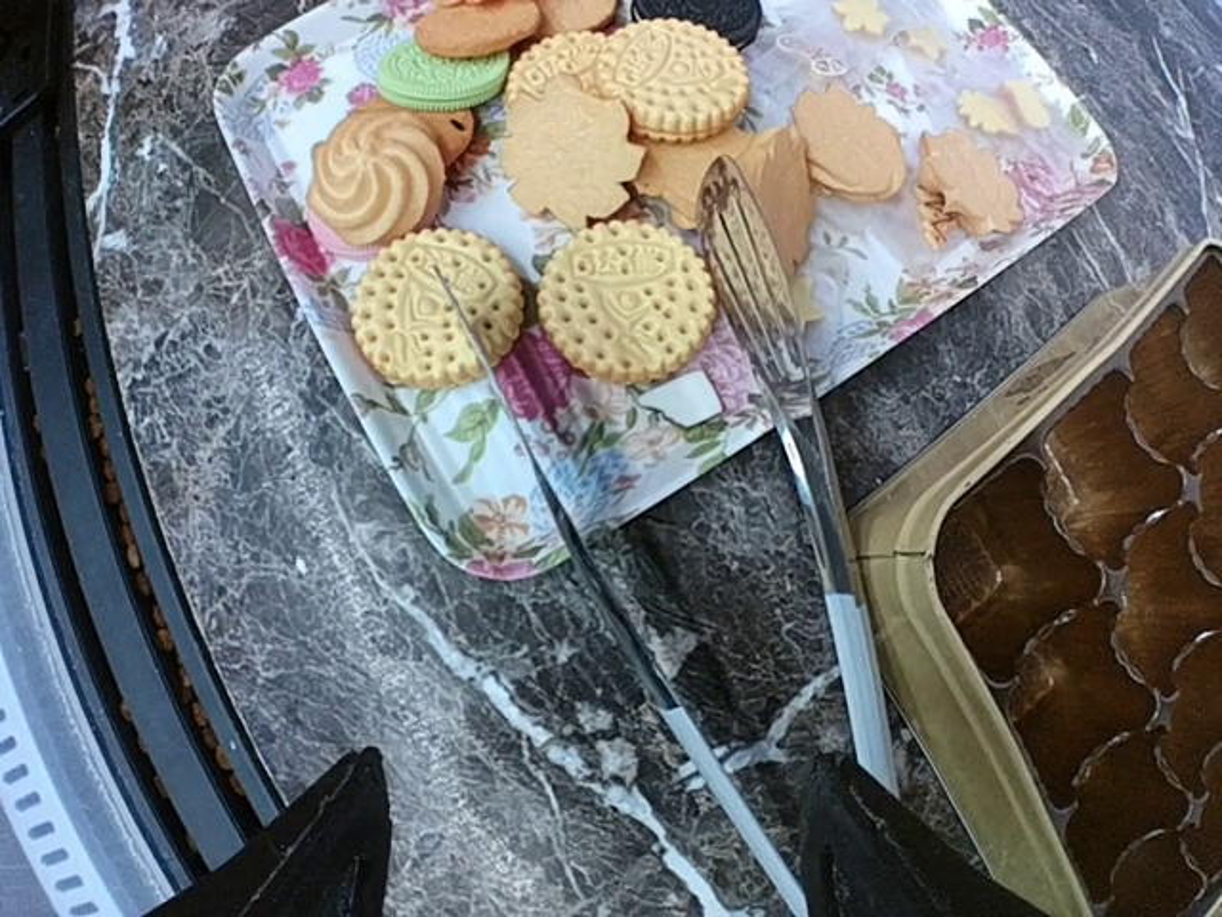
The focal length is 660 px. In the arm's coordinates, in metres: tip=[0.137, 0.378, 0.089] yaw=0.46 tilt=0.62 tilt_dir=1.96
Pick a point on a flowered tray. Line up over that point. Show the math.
Flowered tray: at (617, 447)
Going straight down, the gripper lands at: (583, 702)
Offset right in the image ≈ 0.010 m
Offset up in the image ≈ 0.069 m
Image right, in the arm's axes = (cos(yaw), sin(yaw)) = (cos(0.46), sin(0.46)) = (0.896, 0.444)
Image up, in the arm's axes = (-sin(yaw), cos(yaw)) = (-0.444, 0.896)
Move = offset right × image right + offset up × image up = 0.010 × (0.896, 0.444) + 0.069 × (-0.444, 0.896) = (-0.022, 0.066) m
Goal = tip + move = (0.137, 0.378) + (-0.022, 0.066) = (0.115, 0.444) m
Distance to move = √((-0.022)² + 0.066²) = 0.070 m
Lined up before the move (within 0.02 m)? 0.070 ≥ 0.02, so no
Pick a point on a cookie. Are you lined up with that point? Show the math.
Cookie: at (625, 291)
Going straight down, the gripper lands at: (583, 702)
Offset right in the image ≈ 0.012 m
Offset up in the image ≈ 0.110 m
Image right, in the arm's axes = (cos(yaw), sin(yaw)) = (cos(0.46), sin(0.46)) = (0.896, 0.444)
Image up, in the arm's axes = (-sin(yaw), cos(yaw)) = (-0.444, 0.896)
Move = offset right × image right + offset up × image up = 0.012 × (0.896, 0.444) + 0.110 × (-0.444, 0.896) = (-0.038, 0.104) m
Goal = tip + move = (0.137, 0.378) + (-0.038, 0.104) = (0.099, 0.482) m
Distance to move = √((-0.038)² + 0.104²) = 0.111 m
Lined up (within 0.02 m)? 0.111 ≥ 0.02, so no
